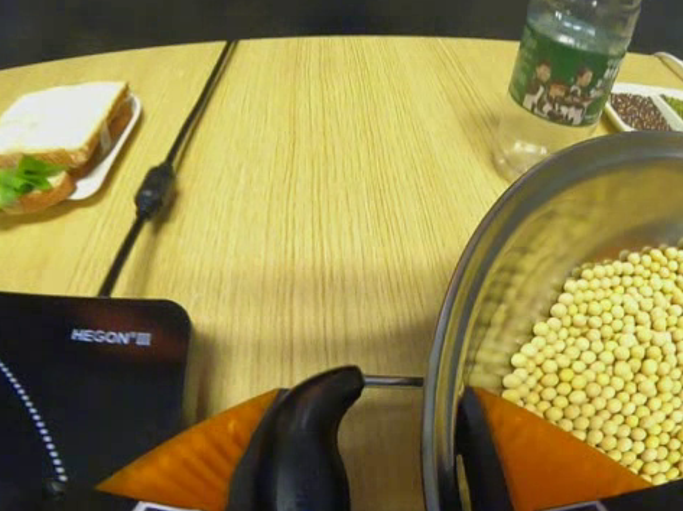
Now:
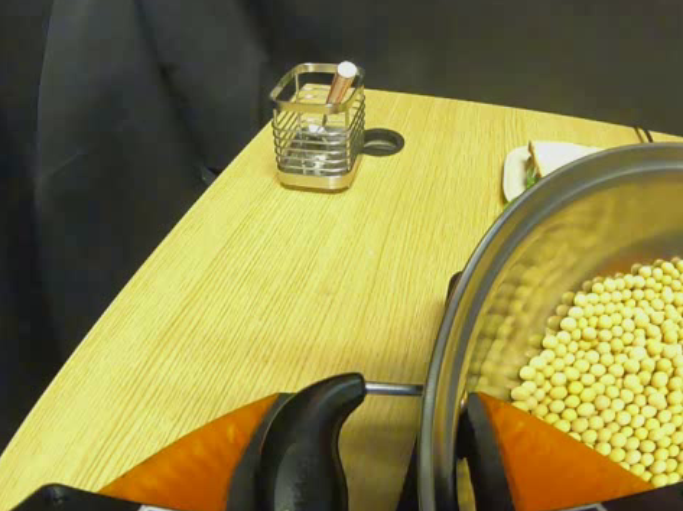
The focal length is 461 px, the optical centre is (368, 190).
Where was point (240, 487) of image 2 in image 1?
on the gripper
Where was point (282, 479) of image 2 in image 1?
on the gripper
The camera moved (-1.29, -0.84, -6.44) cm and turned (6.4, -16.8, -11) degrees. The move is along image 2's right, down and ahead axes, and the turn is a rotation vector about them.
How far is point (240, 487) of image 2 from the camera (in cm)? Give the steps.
Match in image 1: it moves with the camera, so can't triangulate
Depth ≈ 7.1 cm
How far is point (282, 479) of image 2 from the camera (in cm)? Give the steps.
Match in image 1: it moves with the camera, so can't triangulate
Depth ≈ 7.5 cm
